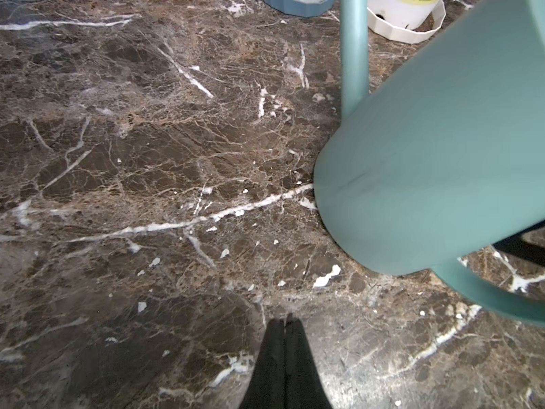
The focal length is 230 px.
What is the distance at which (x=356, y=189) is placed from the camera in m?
0.163

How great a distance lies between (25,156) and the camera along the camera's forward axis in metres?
0.206

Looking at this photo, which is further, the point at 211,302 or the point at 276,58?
the point at 276,58

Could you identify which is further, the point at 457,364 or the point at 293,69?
the point at 293,69

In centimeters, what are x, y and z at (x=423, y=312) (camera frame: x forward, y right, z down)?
(20.9, 14.3, 9.5)

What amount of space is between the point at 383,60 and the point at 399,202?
0.275 metres

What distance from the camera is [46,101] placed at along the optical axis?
22.3 centimetres

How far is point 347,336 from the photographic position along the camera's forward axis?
19.4cm

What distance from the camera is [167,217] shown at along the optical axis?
20.5 centimetres

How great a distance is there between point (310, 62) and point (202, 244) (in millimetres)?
248

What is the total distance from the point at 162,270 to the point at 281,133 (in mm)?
167

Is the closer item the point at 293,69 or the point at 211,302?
the point at 211,302

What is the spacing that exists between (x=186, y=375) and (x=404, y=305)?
0.623 ft

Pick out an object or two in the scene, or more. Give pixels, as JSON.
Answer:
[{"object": "handle", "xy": [531, 312]}]

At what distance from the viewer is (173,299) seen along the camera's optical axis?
7.34 inches

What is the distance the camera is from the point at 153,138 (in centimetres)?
22.6

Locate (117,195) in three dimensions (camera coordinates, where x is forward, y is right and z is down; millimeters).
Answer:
(205, -132, -7)

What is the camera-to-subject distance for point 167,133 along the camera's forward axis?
0.754 feet
